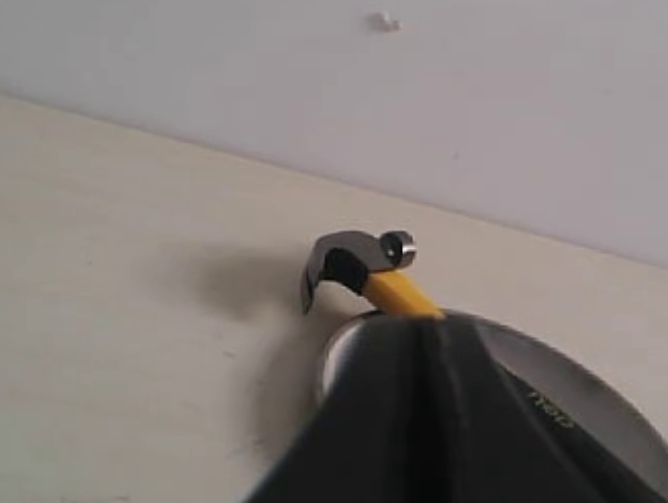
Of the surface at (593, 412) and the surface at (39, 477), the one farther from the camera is the surface at (593, 412).
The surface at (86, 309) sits fifty-one centimetres from the camera.
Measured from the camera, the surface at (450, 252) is seventy centimetres away.
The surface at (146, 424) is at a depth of forty-six centimetres.
